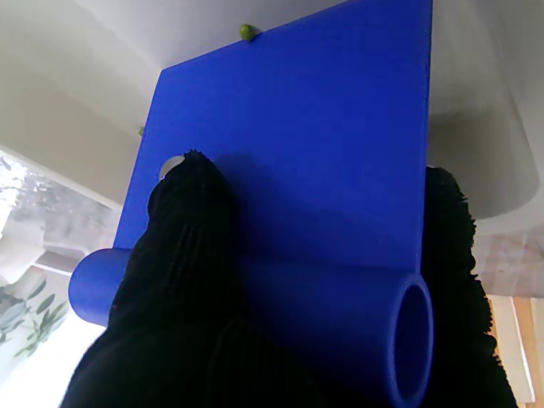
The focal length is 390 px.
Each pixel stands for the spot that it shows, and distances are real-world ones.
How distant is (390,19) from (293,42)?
31 mm

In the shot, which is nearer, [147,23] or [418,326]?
[418,326]

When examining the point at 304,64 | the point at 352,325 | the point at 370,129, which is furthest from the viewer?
the point at 304,64

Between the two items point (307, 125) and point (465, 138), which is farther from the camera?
point (465, 138)

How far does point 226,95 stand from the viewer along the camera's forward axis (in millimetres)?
129

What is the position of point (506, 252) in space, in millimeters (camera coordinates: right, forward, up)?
(161, 258, -33)

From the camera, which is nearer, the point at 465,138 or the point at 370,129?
the point at 370,129

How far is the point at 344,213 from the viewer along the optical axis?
0.289 ft

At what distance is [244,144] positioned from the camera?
115 millimetres

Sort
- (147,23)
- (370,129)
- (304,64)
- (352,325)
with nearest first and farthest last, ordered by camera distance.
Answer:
(352,325) < (370,129) < (304,64) < (147,23)

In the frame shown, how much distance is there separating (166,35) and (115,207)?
11.7cm

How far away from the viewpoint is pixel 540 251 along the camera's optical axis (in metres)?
0.243

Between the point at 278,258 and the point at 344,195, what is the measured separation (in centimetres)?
2.2

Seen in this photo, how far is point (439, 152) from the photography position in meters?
0.156

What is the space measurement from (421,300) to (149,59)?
0.143 m

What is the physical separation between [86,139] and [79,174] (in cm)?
1.9

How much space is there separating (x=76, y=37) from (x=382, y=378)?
169 mm

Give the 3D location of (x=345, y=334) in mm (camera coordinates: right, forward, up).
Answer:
(13, 69, -23)

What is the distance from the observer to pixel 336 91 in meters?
0.101

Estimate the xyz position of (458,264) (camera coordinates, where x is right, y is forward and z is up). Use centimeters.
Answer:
(4.4, 9.0, -1.4)

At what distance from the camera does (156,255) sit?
0.241 feet

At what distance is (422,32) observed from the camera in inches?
3.60

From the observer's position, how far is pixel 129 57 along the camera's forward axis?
0.165 m
